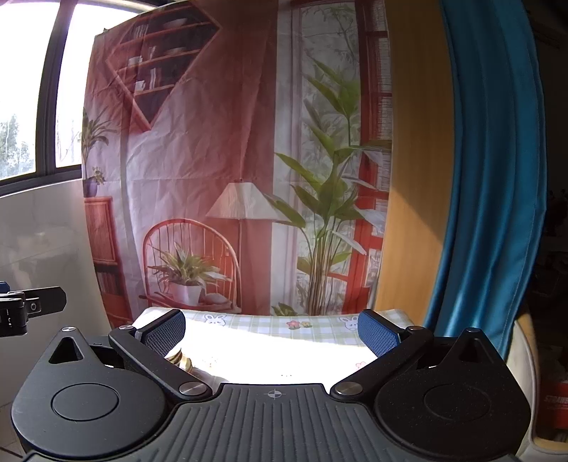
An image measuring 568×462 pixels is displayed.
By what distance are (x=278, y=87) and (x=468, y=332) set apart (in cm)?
89.2

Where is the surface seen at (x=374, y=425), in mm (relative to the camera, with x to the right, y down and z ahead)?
(21, 37, 44)

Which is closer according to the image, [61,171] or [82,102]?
[82,102]

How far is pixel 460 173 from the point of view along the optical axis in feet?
2.42

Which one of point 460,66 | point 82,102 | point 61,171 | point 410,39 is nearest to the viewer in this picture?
point 460,66

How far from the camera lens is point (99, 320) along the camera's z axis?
3.821 feet

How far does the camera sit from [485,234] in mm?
528

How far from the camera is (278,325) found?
851mm

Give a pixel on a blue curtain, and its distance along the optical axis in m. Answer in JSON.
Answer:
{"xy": [489, 177], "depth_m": 0.487}

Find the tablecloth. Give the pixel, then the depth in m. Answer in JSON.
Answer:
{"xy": [284, 347], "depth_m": 0.742}

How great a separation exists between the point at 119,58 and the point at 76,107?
45.7 centimetres

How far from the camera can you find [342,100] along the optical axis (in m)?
0.76

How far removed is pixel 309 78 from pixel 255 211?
1.622 ft

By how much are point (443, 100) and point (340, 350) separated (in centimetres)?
94.6

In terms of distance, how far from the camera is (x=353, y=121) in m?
0.78

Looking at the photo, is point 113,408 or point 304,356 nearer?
point 113,408

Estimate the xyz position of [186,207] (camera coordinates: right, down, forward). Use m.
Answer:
(-0.313, -0.144, 0.904)

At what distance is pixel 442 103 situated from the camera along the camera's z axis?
725 millimetres

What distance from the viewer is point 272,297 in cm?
101.4
